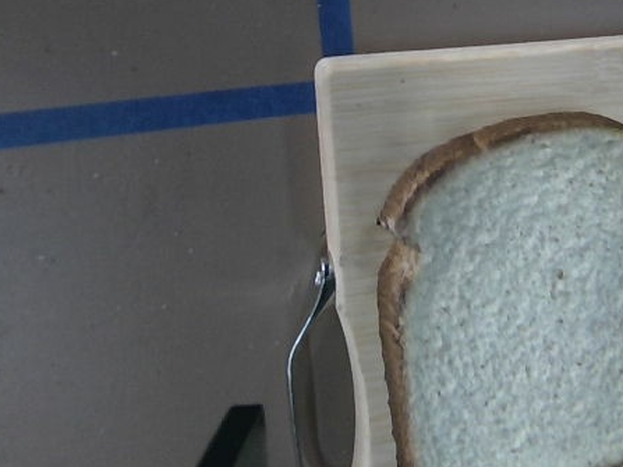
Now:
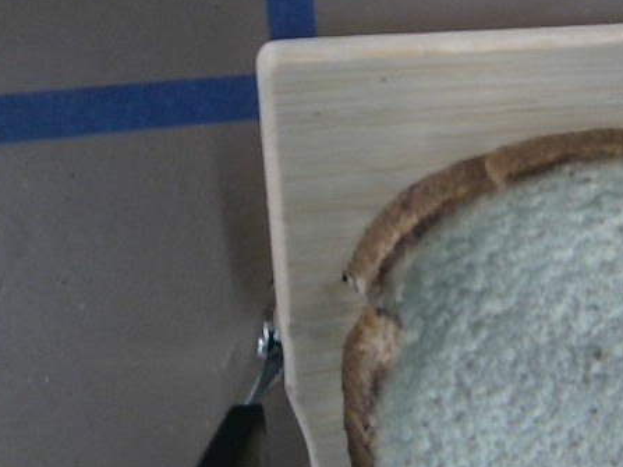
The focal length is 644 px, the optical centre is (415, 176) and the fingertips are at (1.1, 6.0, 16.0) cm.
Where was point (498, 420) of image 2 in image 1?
[491, 326]
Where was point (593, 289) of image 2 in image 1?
[553, 226]
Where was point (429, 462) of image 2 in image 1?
[442, 357]
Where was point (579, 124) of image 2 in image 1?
[539, 110]
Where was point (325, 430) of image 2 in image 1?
[365, 339]
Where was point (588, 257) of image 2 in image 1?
[548, 202]
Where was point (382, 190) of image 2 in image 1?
[404, 158]
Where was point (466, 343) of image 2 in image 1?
[465, 266]
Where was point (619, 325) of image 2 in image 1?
[574, 253]
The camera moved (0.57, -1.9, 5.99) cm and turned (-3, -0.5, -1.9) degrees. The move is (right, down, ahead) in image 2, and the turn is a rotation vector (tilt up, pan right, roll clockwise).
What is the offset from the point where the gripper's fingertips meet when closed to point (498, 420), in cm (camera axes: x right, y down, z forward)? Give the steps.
Same point in image 1: (491, 326)
Lens distortion: small
Corrected for the turn = (491, 326) rotated by (3, 0.5, 1.9) degrees = (491, 293)
Shift in y = 293 − 420 = -127 px
Pixels from centre = 293 − 176 = 117 px
Depth = (focal length × move down − pixels from centre × move ahead) ÷ shift = (644 × (-1.9) − 117 × 5.99) ÷ (-127) = (-1223.6 − 700.83) ÷ (-127) = -1924.43 ÷ (-127) = 15.2 cm
Right of the camera = (x − centre x) × depth ÷ focal length = (498 − 415) × 15.2 ÷ 644 = 2.0 cm
Down from the camera = (y − centre y) × depth ÷ focal length = (420 − 176) × 15.2 ÷ 644 = 5.8 cm
From the fingertips = (right, down, depth) − fingertips = (2.0, 5.8, 15.2) − (1.1, 6.0, 16.0) = (0.9, -0.2, -0.8) cm
If I closed now, would that point be between the fingertips? yes
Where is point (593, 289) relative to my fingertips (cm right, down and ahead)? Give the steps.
Same point in image 1: (553, 226)
Lens distortion: small
Corrected for the turn = (553, 226) rotated by (3, 0.5, 1.9) degrees = (557, 197)
Shift in y = 197 − 289 = -92 px
Pixels from centre = 197 − 176 = 21 px
Depth = (focal length × move down − pixels from centre × move ahead) ÷ shift = (644 × (-1.9) − 21 × 5.99) ÷ (-92) = (-1223.6 − 125.79) ÷ (-92) = -1349.39 ÷ (-92) = 14.7 cm
Right of the camera = (x − centre x) × depth ÷ focal length = (593 − 415) × 14.7 ÷ 644 = 4.1 cm
Down from the camera = (y − centre y) × depth ÷ focal length = (289 − 176) × 14.7 ÷ 644 = 2.6 cm
From the fingertips = (right, down, depth) − fingertips = (4.1, 2.6, 14.7) − (1.1, 6.0, 16.0) = (3.0, -3.4, -1.3) cm
If I closed now, would that point be between the fingertips? no
